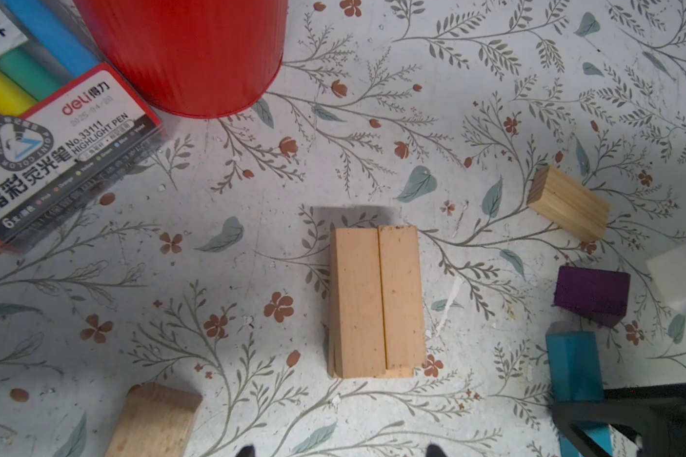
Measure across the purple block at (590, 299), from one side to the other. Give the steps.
True size ≈ 3.3 cm
Opposite edges: (588, 318), (594, 269)
Size in pixels = sqrt((594 - 588)^2 + (318 - 269)^2) = 49 px
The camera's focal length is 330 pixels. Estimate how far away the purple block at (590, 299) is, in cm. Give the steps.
Distance from the camera = focal length * true size / size in pixels = 330 * 3.3 / 49 = 22.2 cm
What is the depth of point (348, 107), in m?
0.220
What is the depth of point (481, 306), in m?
0.229
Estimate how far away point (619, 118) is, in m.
0.284
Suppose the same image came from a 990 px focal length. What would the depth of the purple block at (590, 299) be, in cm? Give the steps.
Distance from the camera = focal length * true size / size in pixels = 990 * 3.3 / 49 = 66.7 cm
